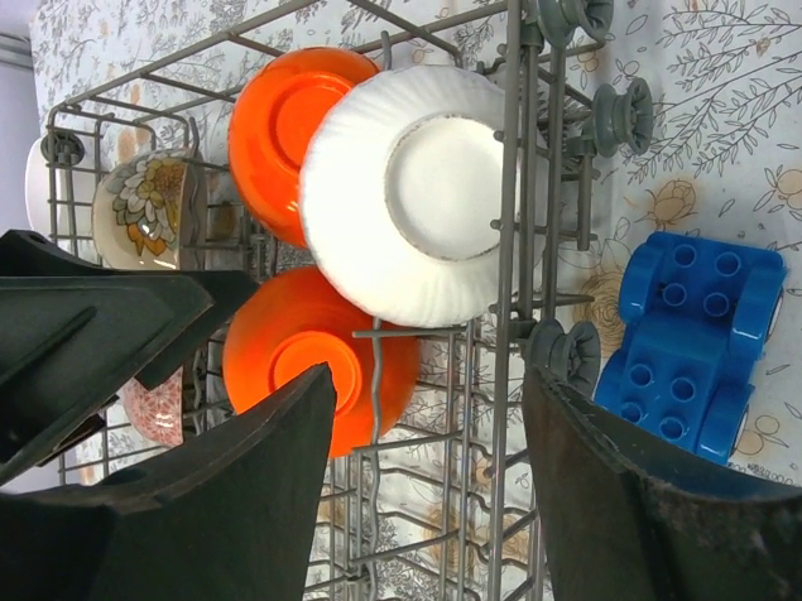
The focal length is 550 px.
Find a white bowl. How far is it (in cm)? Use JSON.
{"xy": [399, 205], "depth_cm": 19.9}
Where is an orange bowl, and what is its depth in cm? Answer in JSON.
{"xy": [288, 97], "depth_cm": 25.8}
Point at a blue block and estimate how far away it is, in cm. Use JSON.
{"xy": [701, 284], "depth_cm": 21.5}
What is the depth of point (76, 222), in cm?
56.2
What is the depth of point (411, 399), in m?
0.339
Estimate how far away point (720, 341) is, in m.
0.203
